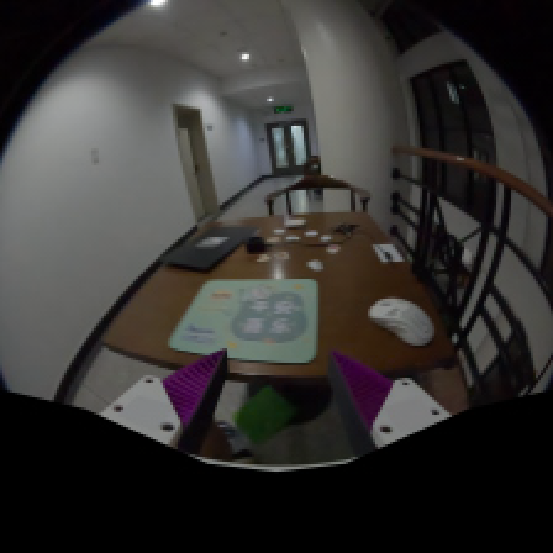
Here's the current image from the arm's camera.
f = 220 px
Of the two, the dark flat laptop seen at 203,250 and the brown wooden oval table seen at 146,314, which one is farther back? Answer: dark flat laptop
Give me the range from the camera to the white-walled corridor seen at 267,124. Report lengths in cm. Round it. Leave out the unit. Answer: 562
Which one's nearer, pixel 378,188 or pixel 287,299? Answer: pixel 287,299
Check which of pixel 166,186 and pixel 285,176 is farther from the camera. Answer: pixel 285,176
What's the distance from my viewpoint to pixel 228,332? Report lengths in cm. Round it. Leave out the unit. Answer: 37
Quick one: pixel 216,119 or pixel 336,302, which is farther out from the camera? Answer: pixel 216,119
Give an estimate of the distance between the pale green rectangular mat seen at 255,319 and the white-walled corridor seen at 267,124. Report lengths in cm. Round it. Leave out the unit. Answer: 715
